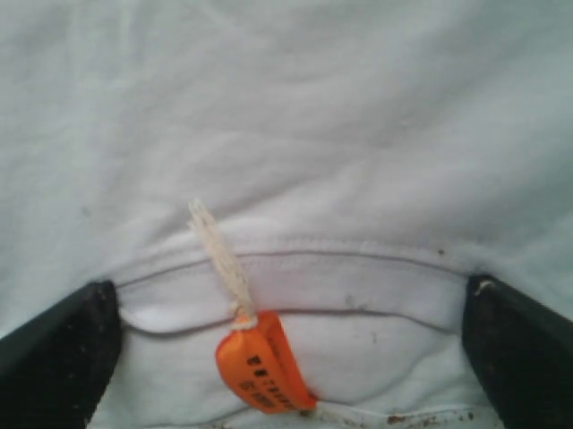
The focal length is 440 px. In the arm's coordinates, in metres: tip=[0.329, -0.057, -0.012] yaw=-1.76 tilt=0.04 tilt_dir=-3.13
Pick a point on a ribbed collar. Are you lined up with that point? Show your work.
Ribbed collar: pixel (313, 278)
Where the gripper would land: (291, 312)
Error right in the picture ≈ 0.007 m
Error up in the picture ≈ 0.008 m
Picture right, in the arm's axes = (cos(yaw), sin(yaw)) = (cos(-1.76), sin(-1.76)) = (-0.188, -0.982)
Picture up, in the arm's axes = (-sin(yaw), cos(yaw)) = (0.982, -0.188)
Move = error right * picture right + error up * picture up = 0.007 * (-0.188, -0.982) + 0.008 * (0.982, -0.188) = (0.007, -0.008) m
Target = tip + move = (0.329, -0.057) + (0.007, -0.008) = (0.336, -0.065) m
Distance to move = sqrt(0.007^2 + (-0.008)^2) = 0.011 m
Lined up (within 0.02 m)? 0.011 < 0.02, so yes
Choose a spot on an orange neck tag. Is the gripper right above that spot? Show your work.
Orange neck tag: pixel (264, 362)
Where the gripper would land: (291, 312)
Error right in the picture ≈ -0.006 m
Error up in the picture ≈ 0.002 m
Picture right, in the arm's axes = (cos(yaw), sin(yaw)) = (cos(-1.76), sin(-1.76)) = (-0.188, -0.982)
Picture up, in the arm's axes = (-sin(yaw), cos(yaw)) = (0.982, -0.188)
Move = error right * picture right + error up * picture up = -0.006 * (-0.188, -0.982) + 0.002 * (0.982, -0.188) = (0.003, 0.006) m
Target = tip + move = (0.329, -0.057) + (0.003, 0.006) = (0.332, -0.051) m
Distance to move = sqrt(0.003^2 + 0.006^2) = 0.007 m
Lined up (within 0.02 m)? 0.007 < 0.02, so yes
